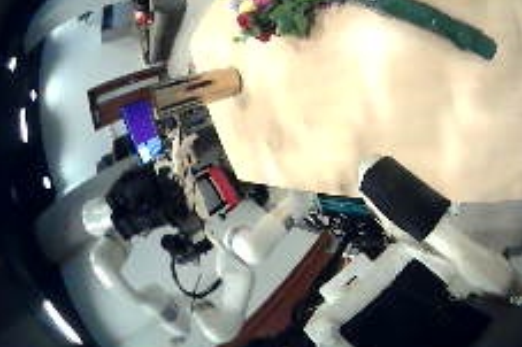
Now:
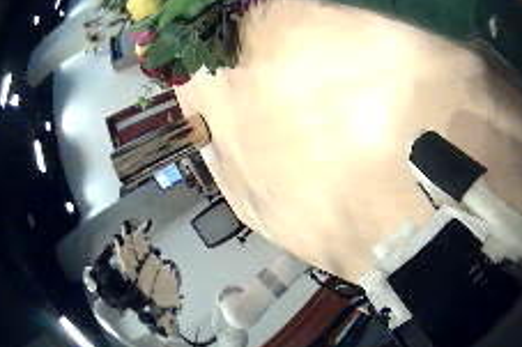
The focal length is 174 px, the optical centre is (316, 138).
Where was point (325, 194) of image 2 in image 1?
[354, 111]
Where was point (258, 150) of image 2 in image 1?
[305, 90]
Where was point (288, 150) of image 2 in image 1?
[334, 85]
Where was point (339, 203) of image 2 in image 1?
[362, 115]
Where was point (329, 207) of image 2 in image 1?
[355, 121]
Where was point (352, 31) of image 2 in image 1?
[385, 29]
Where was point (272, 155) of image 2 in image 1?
[318, 91]
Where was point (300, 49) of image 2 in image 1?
[358, 32]
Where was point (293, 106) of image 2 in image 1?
[346, 59]
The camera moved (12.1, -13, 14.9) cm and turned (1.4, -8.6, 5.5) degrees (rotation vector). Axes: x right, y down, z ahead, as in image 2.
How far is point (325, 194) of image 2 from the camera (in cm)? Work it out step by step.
Same point in image 1: (354, 111)
Lens distortion: small
Without the rotation = (354, 111) rotated by (-1.4, 8.6, -5.5) degrees = (380, 109)
Shift in y = 109 - 194 = -85 px
Pixels from centre = 109 - 138 = -29 px
Depth = (focal length * move down - pixels from centre * move ahead) / shift = (174 * (-13) - (-29) * 14.9) / (-85) = (-2262 - (-432.1)) / (-85) = -1829.9 / (-85) = 21.5 cm
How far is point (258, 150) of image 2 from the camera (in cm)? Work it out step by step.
Same point in image 1: (305, 90)
Lens distortion: small
Without the rotation = (305, 90) rotated by (-1.4, 8.6, -5.5) degrees = (327, 95)
Shift in x = 327 - 258 = 69 px
Pixels from centre = 327 - 316 = 11 px
Depth = (focal length * move right - pixels from centre * move ahead) / shift = (174 * 12.1 - 11 * 14.9) / 69 = (2105.4 - 163.9) / 69 = 1941.5 / 69 = 28.1 cm
